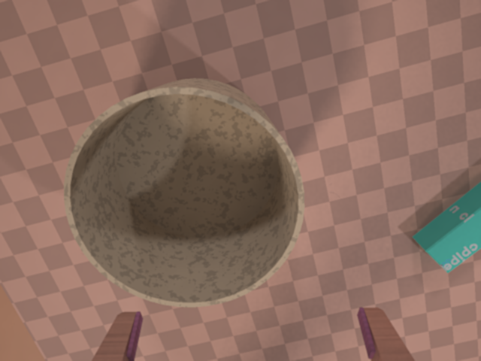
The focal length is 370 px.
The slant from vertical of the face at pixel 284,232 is 2 degrees.
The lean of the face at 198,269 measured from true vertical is 2 degrees.
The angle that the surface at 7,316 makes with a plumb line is 90 degrees.
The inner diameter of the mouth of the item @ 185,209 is 9.9 centimeters.
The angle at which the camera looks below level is 70 degrees.
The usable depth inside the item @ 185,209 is 6.0 centimeters.
